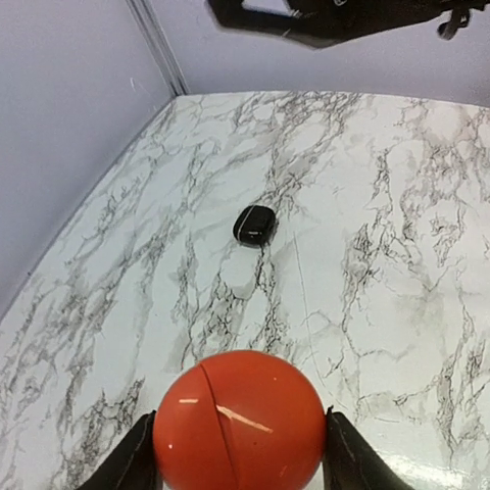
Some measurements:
How wide must the gripper open to fit around the small black oval case? Answer: around 1.8 inches
The small black oval case is how far from the camera? Answer: around 16.0 inches
